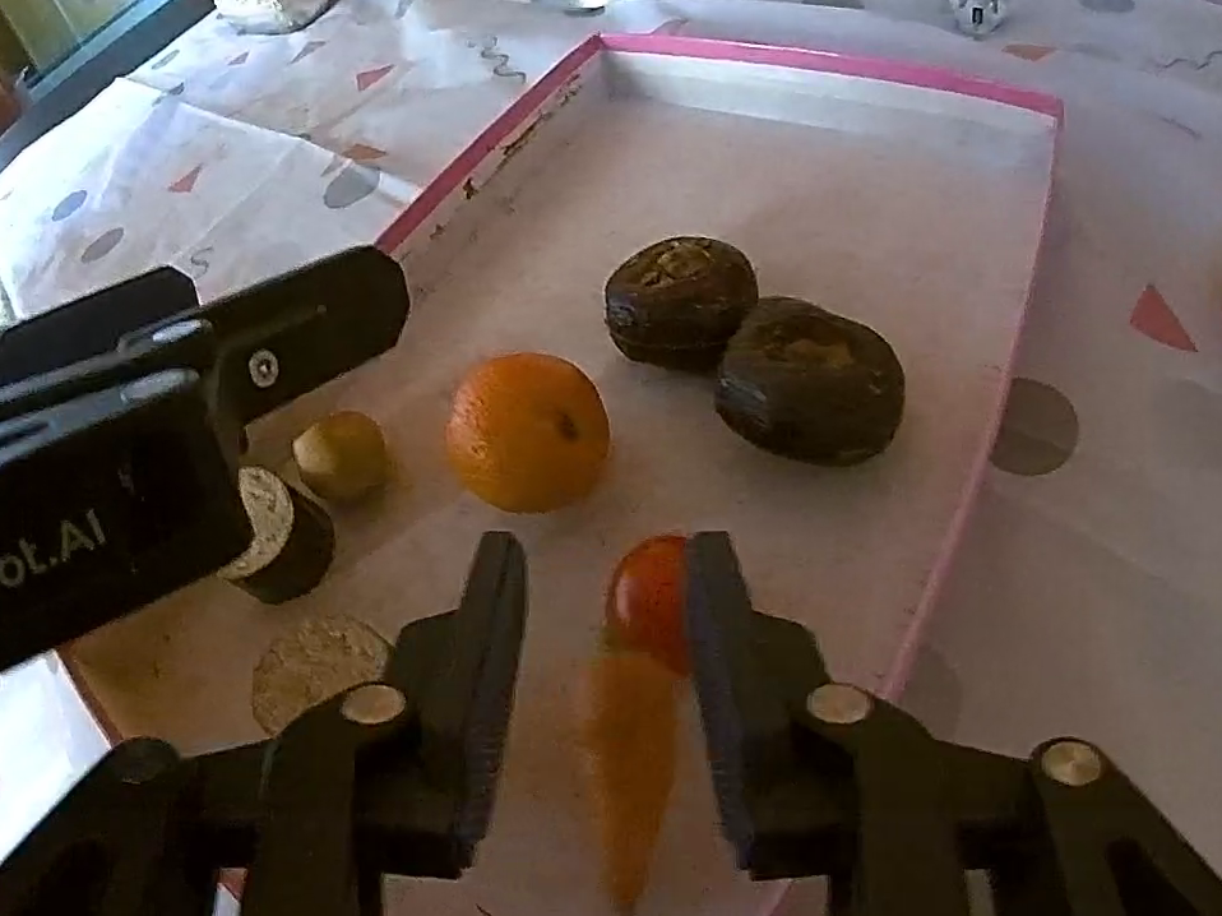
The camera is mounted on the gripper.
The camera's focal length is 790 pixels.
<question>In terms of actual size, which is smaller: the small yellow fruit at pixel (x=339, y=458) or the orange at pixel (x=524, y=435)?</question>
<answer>The small yellow fruit</answer>
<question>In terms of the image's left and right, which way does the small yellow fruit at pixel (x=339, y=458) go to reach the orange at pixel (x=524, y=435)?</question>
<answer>Right</answer>
